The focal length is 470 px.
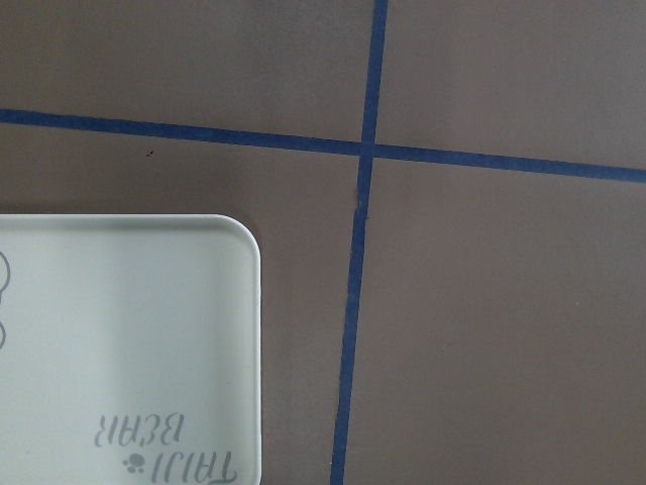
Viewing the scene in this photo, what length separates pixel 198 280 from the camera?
0.344m

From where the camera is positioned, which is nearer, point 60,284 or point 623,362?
point 60,284

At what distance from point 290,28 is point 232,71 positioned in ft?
0.172

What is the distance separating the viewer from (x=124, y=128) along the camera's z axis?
338mm

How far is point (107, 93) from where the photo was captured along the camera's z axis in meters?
0.337

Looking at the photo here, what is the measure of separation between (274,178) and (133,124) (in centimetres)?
10.8

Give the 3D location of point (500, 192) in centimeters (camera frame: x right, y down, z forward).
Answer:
(13.4, -3.7, 35.6)

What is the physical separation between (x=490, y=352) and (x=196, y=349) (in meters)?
0.224

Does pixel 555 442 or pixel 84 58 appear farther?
pixel 555 442

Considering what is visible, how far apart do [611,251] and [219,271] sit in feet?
0.990

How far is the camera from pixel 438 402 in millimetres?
361

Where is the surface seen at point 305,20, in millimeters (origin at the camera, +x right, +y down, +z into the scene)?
(-14, -161, 342)

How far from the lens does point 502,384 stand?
14.30 inches

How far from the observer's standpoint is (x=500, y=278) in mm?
359

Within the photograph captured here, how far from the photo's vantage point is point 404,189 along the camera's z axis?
35.2 centimetres

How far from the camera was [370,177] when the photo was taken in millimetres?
350

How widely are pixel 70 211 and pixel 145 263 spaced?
66 mm

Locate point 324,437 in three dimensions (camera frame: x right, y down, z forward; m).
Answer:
(0.000, 0.150, 0.357)

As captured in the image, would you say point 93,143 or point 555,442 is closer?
point 93,143

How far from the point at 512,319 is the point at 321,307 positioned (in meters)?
0.148

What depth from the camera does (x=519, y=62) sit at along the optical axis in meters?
0.352
